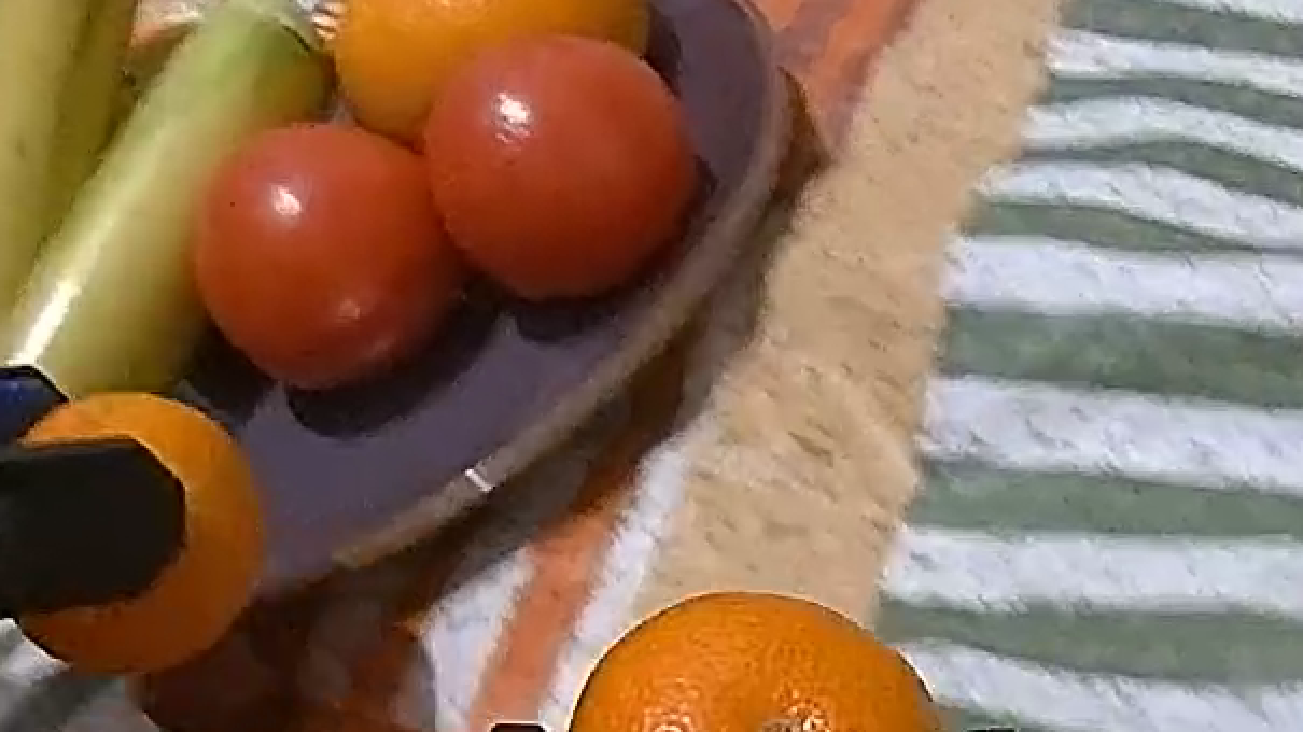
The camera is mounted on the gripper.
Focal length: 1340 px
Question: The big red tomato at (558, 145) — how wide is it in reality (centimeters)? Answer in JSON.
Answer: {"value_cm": 4.4}

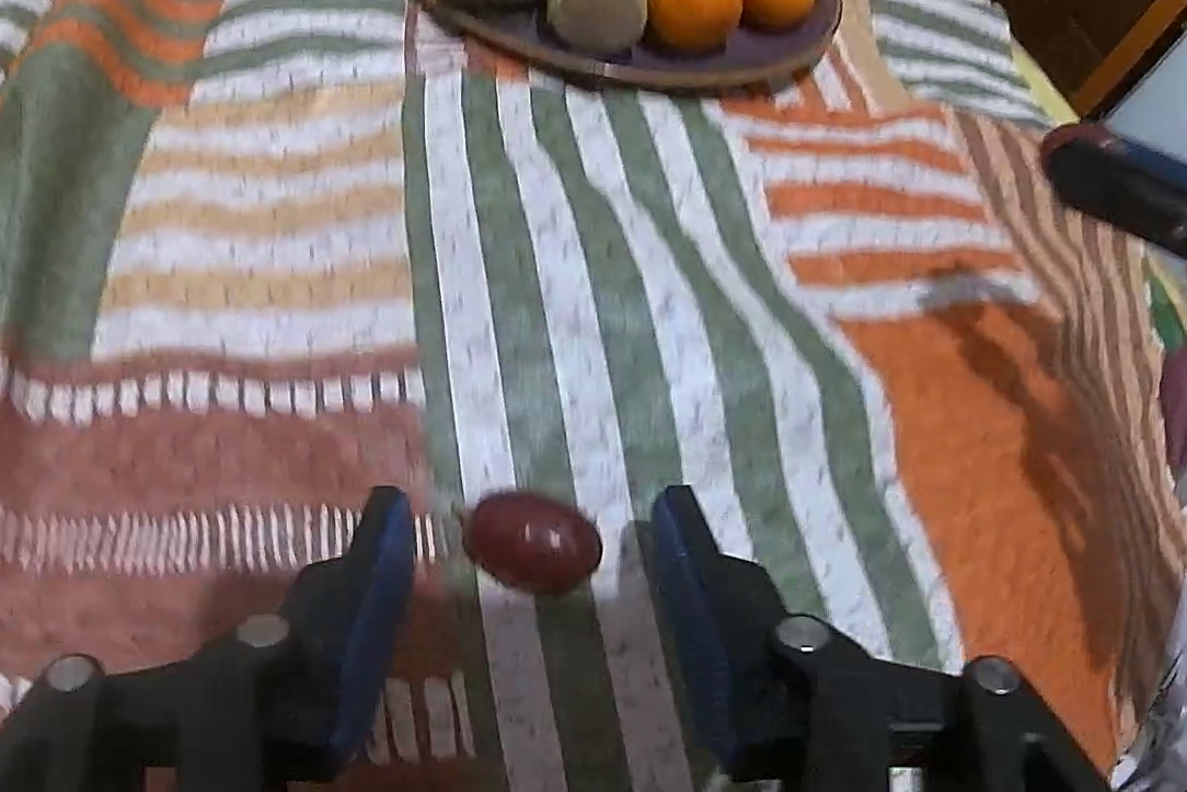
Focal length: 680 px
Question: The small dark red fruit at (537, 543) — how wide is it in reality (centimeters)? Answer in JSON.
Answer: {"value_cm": 2.7}

